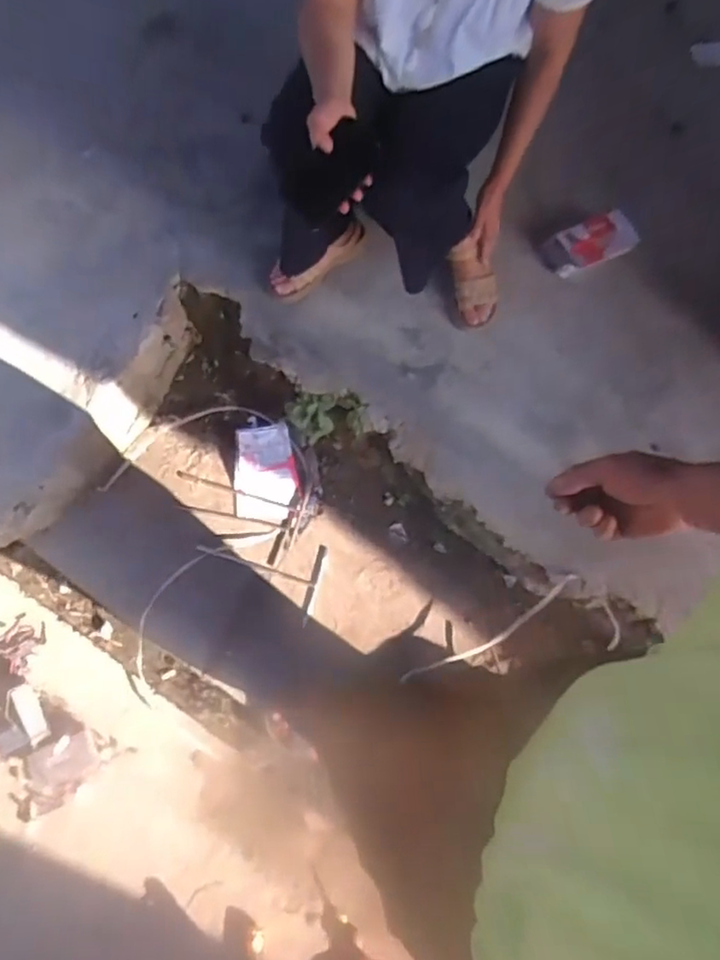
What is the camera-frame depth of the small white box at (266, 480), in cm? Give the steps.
Opposite edges: (274, 423), (273, 524)
Real span across the line of sight ≈ 23.8 cm
Apparent span = √((274 - 273)² + (524 - 423)²) = 101 px
Focal length ≈ 640 px
Depth = focal length × real span / apparent span = 640 × 23.8 / 101 = 150.8 cm
